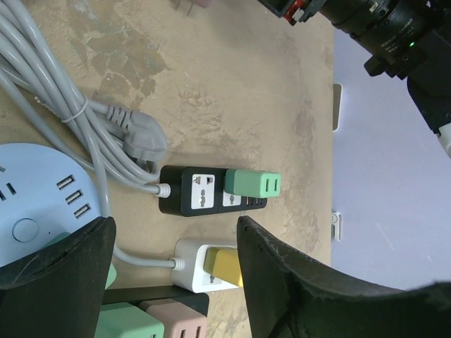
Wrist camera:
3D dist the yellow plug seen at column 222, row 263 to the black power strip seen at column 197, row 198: 0.067 meters
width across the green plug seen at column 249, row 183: 0.026 meters
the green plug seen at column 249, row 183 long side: 0.057 meters
